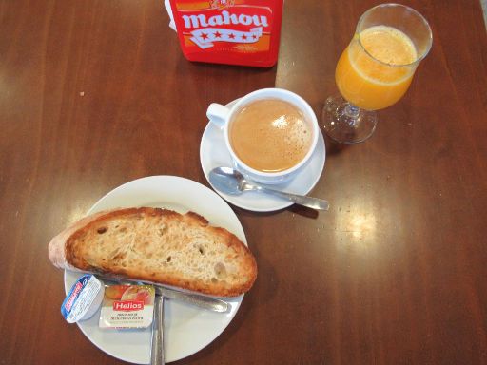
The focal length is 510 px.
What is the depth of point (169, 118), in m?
0.584
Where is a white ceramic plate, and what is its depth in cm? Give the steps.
Position in the image: (256, 199)
Edge pixels: (200, 156), (314, 186)
Span in pixels = sqrt((314 - 200)^2 + (186 - 156)^2) = 118 px
Physical span ≈ 12.4 cm
Depth = focal length * physical span / span in pixels = 510 * 12.4 / 118 = 53.6 cm
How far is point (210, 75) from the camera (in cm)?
59.8
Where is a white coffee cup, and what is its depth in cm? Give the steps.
Position in the image: (264, 93)
Edge pixels: (209, 105), (312, 154)
Span in pixels = sqrt((312 - 209)^2 + (154 - 105)^2) = 114 px
Physical span ≈ 11.2 cm
Depth = focal length * physical span / span in pixels = 510 * 11.2 / 114 = 50.1 cm
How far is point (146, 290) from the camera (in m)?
0.499
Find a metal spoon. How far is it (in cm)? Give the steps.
Position in the image: (243, 184)
Edge pixels: (209, 175), (328, 206)
Span in pixels = sqrt((328 - 209)^2 + (206 - 175)^2) = 123 px
Physical span ≈ 12.8 cm
Depth = focal length * physical span / span in pixels = 510 * 12.8 / 123 = 53.1 cm
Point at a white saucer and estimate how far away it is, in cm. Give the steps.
Position in the image: (177, 313)
Edge pixels: (148, 362), (179, 178)
Span in pixels = sqrt((179 - 148)^2 + (362 - 178)^2) = 187 px
Physical span ≈ 18.3 cm
Depth = focal length * physical span / span in pixels = 510 * 18.3 / 187 = 49.9 cm
